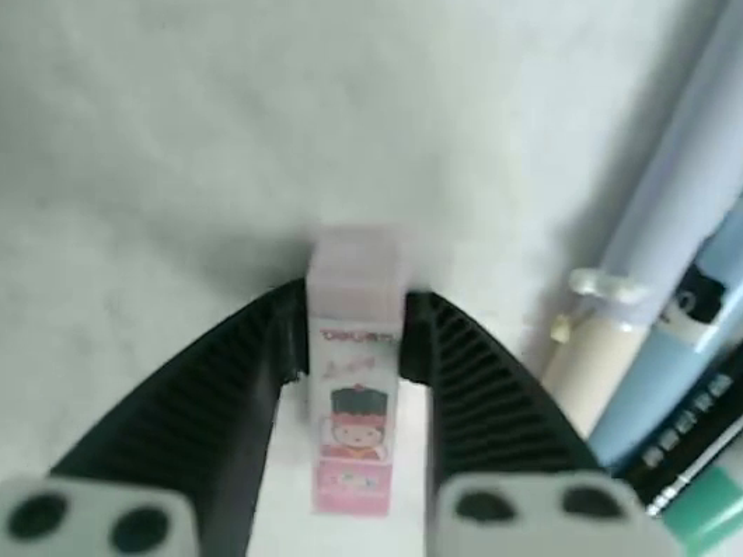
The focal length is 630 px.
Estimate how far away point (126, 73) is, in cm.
13.5
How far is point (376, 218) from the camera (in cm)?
14.8
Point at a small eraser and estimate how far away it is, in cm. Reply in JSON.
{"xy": [356, 275], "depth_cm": 12.9}
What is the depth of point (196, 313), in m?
0.165
